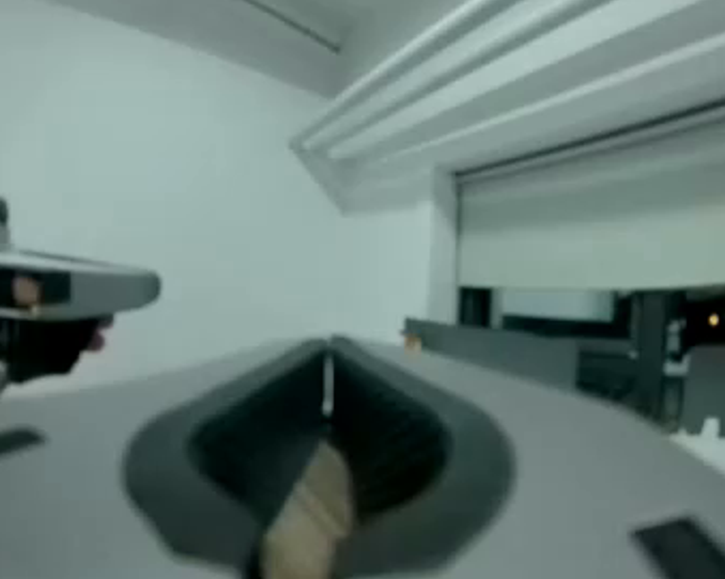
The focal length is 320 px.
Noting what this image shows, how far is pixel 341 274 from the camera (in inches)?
88.31

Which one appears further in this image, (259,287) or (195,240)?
(259,287)

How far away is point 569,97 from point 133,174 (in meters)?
2.085

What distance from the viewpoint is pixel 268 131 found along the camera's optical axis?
1.840m

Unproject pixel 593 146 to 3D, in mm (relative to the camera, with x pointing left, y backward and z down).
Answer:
(-961, -1089, -509)

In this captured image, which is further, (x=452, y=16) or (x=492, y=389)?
(x=452, y=16)

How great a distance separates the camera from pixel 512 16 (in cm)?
95.4

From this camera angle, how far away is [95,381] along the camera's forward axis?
1356mm

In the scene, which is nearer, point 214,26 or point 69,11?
point 69,11

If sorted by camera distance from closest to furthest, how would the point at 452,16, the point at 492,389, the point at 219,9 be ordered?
the point at 492,389
the point at 452,16
the point at 219,9

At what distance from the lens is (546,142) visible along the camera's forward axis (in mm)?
1184

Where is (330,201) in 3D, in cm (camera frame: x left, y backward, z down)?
(21.9, -217.3, -60.1)

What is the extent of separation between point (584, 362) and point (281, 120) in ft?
7.026

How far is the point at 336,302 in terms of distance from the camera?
87.92 inches

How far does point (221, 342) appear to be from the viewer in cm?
175.4

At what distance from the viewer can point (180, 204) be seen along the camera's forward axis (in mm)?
1547

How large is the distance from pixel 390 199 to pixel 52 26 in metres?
2.312

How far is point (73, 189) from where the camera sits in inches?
46.72

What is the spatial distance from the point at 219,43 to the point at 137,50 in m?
0.555

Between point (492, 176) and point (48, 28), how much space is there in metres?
2.657

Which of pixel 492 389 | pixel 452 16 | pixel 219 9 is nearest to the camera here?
pixel 492 389

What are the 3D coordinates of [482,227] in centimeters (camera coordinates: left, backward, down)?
(-61.5, -160.1, -29.2)

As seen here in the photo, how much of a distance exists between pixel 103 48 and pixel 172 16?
531 millimetres
